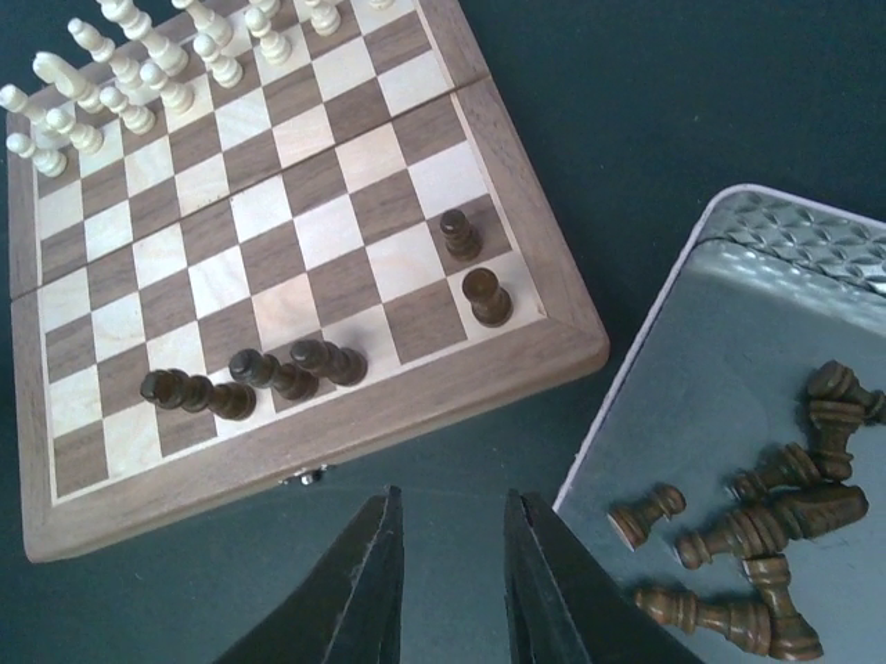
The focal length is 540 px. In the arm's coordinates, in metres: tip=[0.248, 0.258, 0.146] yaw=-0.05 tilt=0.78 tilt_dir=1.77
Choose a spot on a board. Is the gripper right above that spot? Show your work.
Board: pixel (269, 220)
Where the gripper would land: (530, 508)
Gap right in the image ≈ -0.118 m
Gap up in the image ≈ 0.134 m
Image right, in the arm's axes = (cos(yaw), sin(yaw)) = (cos(-0.05), sin(-0.05)) = (0.999, -0.050)
Image up, in the arm's axes = (-sin(yaw), cos(yaw)) = (0.050, 0.999)
Move = gap right · image right + gap up · image up = -0.118 · (0.999, -0.050) + 0.134 · (0.050, 0.999) = (-0.111, 0.140) m
New position = tip + move = (0.248, 0.258) + (-0.111, 0.140) = (0.137, 0.398) m
Length of the move = √((-0.111)² + 0.140²) = 0.179 m
Lined up (within 0.02 m)? 0.179 ≥ 0.02, so no
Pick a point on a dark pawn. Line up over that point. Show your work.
Dark pawn: pixel (321, 358)
Where the gripper would land: (530, 508)
Gap right in the image ≈ -0.068 m
Gap up in the image ≈ 0.054 m
Image right, in the arm's axes = (cos(yaw), sin(yaw)) = (cos(-0.05), sin(-0.05)) = (0.999, -0.050)
Image up, in the arm's axes = (-sin(yaw), cos(yaw)) = (0.050, 0.999)
Move = gap right · image right + gap up · image up = -0.068 · (0.999, -0.050) + 0.054 · (0.050, 0.999) = (-0.065, 0.057) m
New position = tip + move = (0.248, 0.258) + (-0.065, 0.057) = (0.183, 0.315) m
Length of the move = √((-0.065)² + 0.057²) = 0.086 m
Lined up before moving (within 0.02 m)? 0.086 ≥ 0.02, so no
